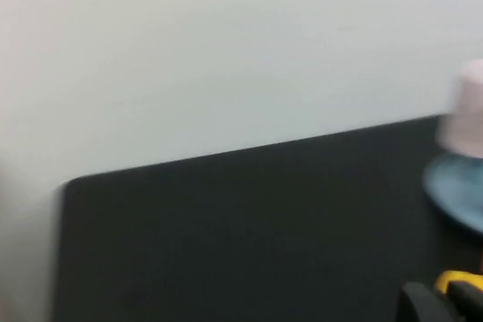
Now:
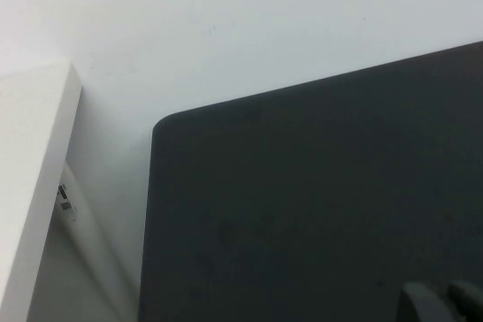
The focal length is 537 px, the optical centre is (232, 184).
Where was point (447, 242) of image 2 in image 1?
[334, 316]
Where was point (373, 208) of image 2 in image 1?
[271, 281]
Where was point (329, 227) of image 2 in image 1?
[231, 300]
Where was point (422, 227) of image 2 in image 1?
[313, 301]
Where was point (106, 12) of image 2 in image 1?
[17, 78]
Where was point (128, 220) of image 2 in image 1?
[26, 281]
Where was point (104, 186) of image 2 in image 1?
[3, 246]
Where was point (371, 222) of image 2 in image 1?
[268, 295]
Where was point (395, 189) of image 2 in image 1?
[291, 263]
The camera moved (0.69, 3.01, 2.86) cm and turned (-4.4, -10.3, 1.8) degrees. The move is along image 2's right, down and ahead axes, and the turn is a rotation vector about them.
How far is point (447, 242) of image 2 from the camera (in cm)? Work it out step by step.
Same point in image 1: (334, 316)
Lens distortion: small
Corrected for the turn = (334, 316) rotated by (4.4, 10.3, -1.8) degrees = (440, 274)
Disparity in y = 274 - 242 = 32 px
Pixels from centre = 274 - 184 = 90 px
Depth = (focal length * move down - pixels from centre * move ahead) / disparity = (537 * 3.01 - 90 * 2.86) / 32 = (1616.37 - 257.4) / 32 = 1358.97 / 32 = 42.5 cm
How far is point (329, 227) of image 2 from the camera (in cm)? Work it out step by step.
Same point in image 1: (231, 300)
Lens distortion: small
Corrected for the turn = (231, 300) rotated by (4.4, 10.3, -1.8) degrees = (331, 257)
Disparity in y = 257 - 227 = 30 px
Pixels from centre = 257 - 184 = 73 px
Depth = (focal length * move down - pixels from centre * move ahead) / disparity = (537 * 3.01 - 73 * 2.86) / 30 = (1616.37 - 208.78) / 30 = 1407.59 / 30 = 46.9 cm
